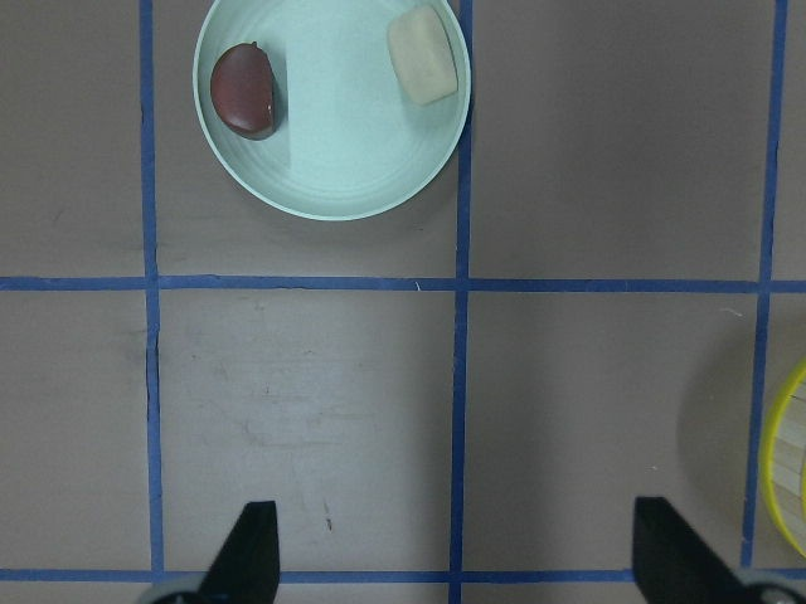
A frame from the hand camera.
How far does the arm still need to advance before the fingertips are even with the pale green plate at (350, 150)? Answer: approximately 29.5 cm
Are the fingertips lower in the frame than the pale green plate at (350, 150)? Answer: yes
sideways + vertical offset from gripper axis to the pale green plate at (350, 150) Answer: left by 5.5 cm, then up by 14.3 cm
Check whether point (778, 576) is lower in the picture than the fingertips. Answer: yes
